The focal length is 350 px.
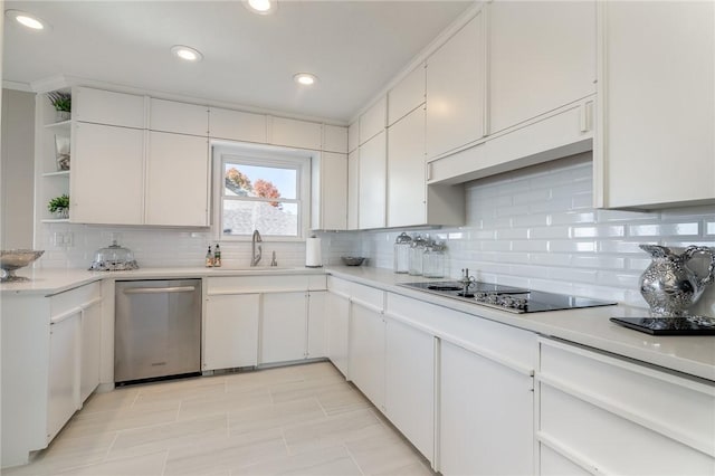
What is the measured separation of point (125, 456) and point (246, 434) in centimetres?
62

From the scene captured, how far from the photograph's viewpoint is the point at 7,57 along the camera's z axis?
2430 millimetres

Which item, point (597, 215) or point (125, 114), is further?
point (125, 114)

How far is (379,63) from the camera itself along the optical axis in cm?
249

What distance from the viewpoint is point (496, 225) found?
2115 millimetres

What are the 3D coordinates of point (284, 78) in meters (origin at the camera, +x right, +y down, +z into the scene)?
(-0.58, -1.26, 2.73)

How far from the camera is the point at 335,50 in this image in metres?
2.32

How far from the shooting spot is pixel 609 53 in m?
1.23

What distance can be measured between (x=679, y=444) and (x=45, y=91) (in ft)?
13.9

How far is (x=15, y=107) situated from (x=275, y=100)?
2112mm

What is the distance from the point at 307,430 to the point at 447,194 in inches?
69.0

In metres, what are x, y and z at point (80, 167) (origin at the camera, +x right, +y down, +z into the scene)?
(-2.22, -0.57, 2.77)

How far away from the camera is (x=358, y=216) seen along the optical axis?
338 cm

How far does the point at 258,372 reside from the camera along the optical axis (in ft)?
9.91

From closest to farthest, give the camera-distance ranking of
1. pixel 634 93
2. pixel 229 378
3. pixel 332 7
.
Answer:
pixel 634 93 < pixel 332 7 < pixel 229 378

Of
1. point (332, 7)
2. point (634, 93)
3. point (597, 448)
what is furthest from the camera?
point (332, 7)

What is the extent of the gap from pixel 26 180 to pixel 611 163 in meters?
4.03

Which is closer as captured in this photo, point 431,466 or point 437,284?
point 431,466

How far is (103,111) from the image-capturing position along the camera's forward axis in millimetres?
2826

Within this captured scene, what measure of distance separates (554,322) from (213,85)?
2.95 meters

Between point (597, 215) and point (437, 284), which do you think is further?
point (437, 284)

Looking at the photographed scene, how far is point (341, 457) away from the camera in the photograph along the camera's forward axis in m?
1.87

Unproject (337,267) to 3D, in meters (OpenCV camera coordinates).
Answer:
(-0.20, 0.30, 3.49)
